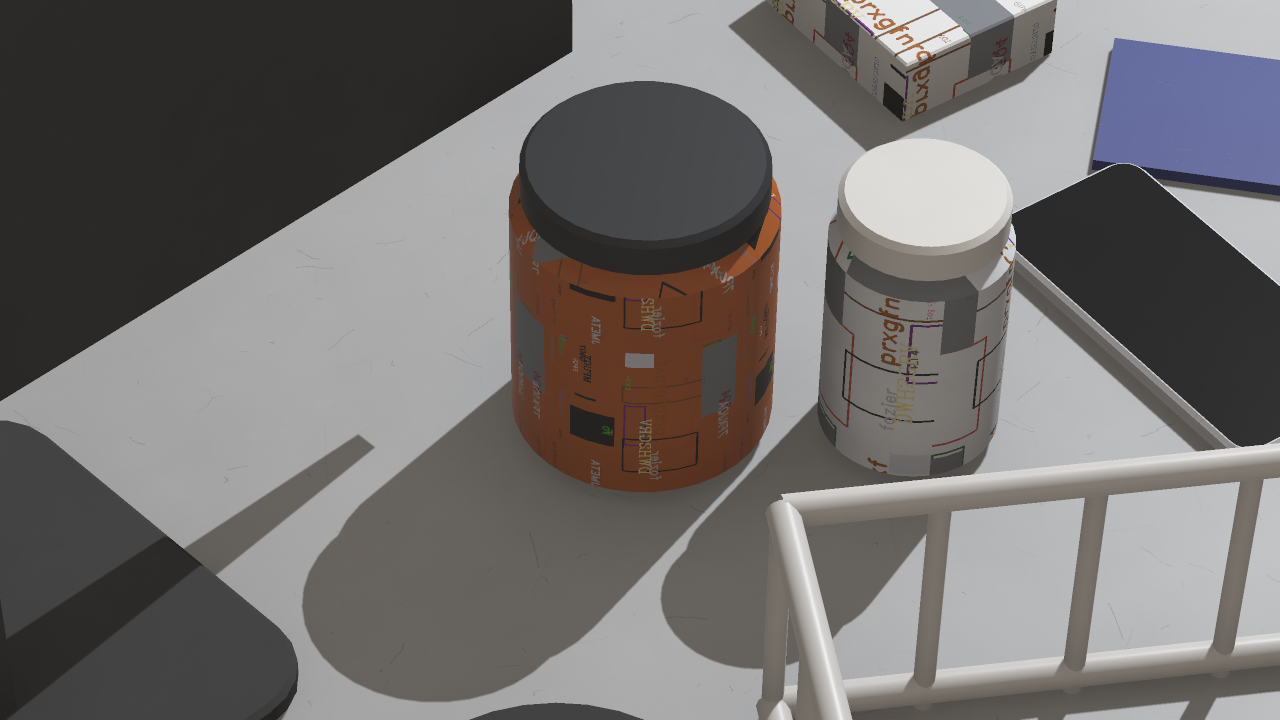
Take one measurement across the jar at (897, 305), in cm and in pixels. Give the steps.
Physical span ≈ 6.0 cm
Edges: (824, 301), (1008, 313)
Apparent span = √((1008 − 824)² + (313 − 301)²) = 184 px
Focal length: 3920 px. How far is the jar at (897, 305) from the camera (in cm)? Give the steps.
Distance = focal length × physical span ÷ apparent span = 3920 × 6.0 ÷ 184 = 127.8 cm
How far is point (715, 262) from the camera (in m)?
1.25
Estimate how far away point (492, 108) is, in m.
1.45
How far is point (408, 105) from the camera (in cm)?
125.6
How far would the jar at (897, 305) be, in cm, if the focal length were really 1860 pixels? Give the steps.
Distance = focal length × physical span ÷ apparent span = 1860 × 6.0 ÷ 184 = 60.7 cm
